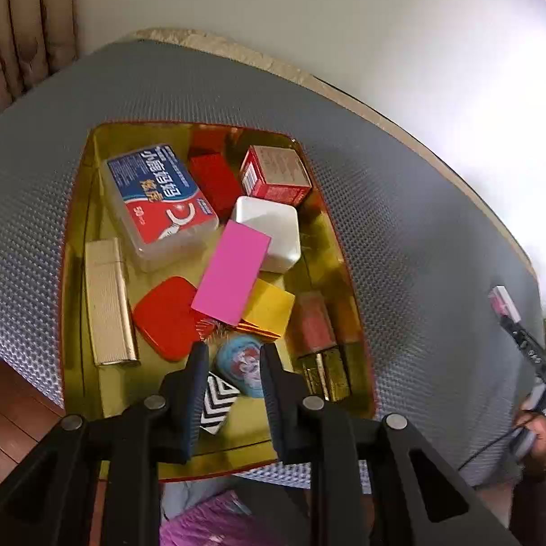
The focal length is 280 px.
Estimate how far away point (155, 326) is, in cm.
16.2
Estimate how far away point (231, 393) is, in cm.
14.5
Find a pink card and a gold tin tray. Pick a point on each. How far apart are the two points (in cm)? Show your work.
Pink card: pixel (228, 278), depth ≈ 16.5 cm
Gold tin tray: pixel (96, 392), depth ≈ 14.9 cm
Gap in the image plane ≈ 11.1 cm
Depth gap = 16.5 - 14.9 = 1.6 cm
Distance = sqrt(gap in the image plane^2 + depth gap^2) = sqrt(11.1^2 + 1.6^2) = 11.2 cm
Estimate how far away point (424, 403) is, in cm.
19.8
